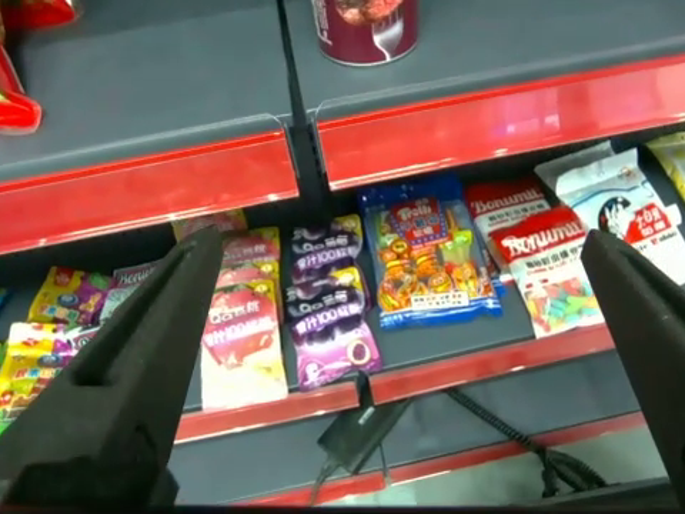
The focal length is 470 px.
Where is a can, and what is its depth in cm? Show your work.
Pixel: (366, 27)
Edge pixels: (317, 32), (417, 32)
Span in pixels = 417 - 317 = 100 px
Physical span ≈ 6.1 cm
Depth = focal length * physical span / span in pixels = 470 * 6.1 / 100 = 28.7 cm
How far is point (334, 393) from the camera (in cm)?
61.1
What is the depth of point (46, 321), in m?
0.691
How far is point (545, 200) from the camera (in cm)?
70.7
